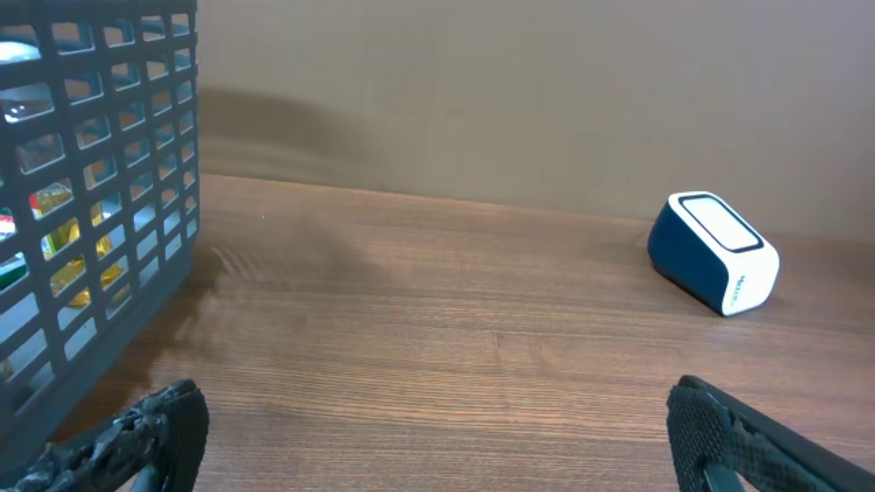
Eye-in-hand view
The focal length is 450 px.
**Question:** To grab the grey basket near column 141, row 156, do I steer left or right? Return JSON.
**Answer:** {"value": "left"}

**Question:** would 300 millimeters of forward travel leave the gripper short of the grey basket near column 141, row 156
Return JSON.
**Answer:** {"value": false}

